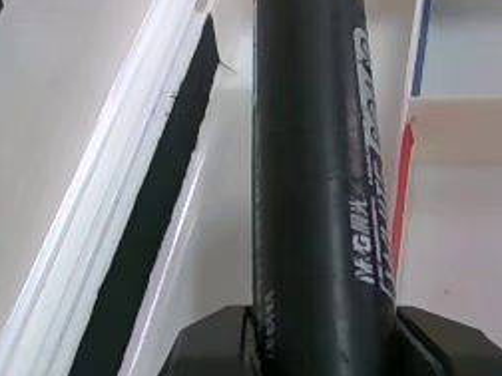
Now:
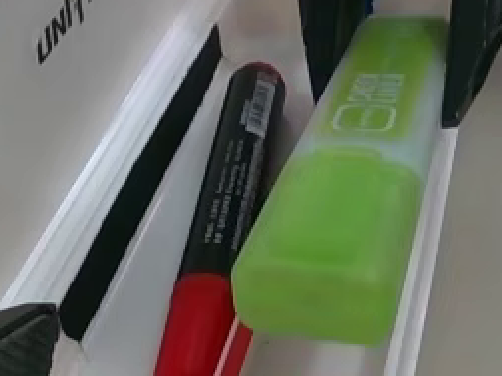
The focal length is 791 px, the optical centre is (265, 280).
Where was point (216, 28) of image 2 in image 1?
[210, 18]
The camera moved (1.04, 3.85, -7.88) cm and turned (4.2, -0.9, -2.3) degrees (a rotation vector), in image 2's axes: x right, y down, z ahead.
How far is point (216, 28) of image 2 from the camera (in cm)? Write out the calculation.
Same point in image 1: (210, 18)
Lens distortion: small
Without the rotation = (210, 18) rotated by (-4.2, 0.9, 2.3) degrees = (233, 79)
Shift in y = 79 - 28 = 51 px
Pixels from centre = 79 - 280 = -201 px
Depth = (focal length × move down - pixels from centre × move ahead) / shift = (791 × 3.85 - (-201) × (-7.88)) / 51 = (3045.35 - 1583.88) / 51 = 1461.47 / 51 = 28.7 cm
